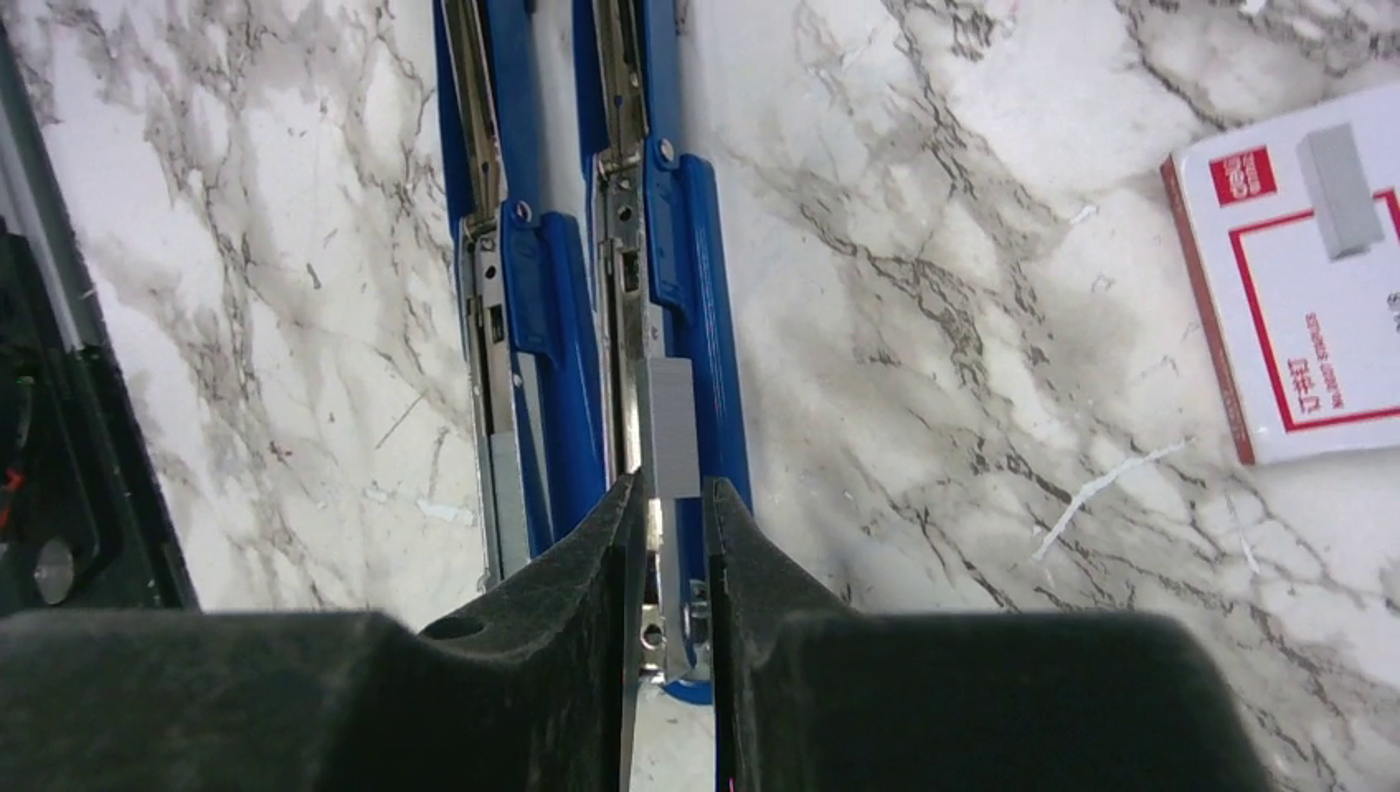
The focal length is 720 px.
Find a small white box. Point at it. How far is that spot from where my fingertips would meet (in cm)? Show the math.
Where the fingertips would meet: pixel (678, 491), depth ≈ 14.9 cm
Small white box: pixel (1280, 188), depth ≈ 14.3 cm
Ahead = object depth - fingertip depth = 14.3 - 14.9 = -0.6 cm
Right of the fingertips ≈ 12.1 cm
Down from the fingertips ≈ -6.2 cm
Distance = √(ahead² + right² + down²) = √((-0.6)² + 12.1² + (-6.2)²) = 13.6 cm
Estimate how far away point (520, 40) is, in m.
0.233
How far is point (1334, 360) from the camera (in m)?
0.137
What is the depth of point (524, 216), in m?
0.210
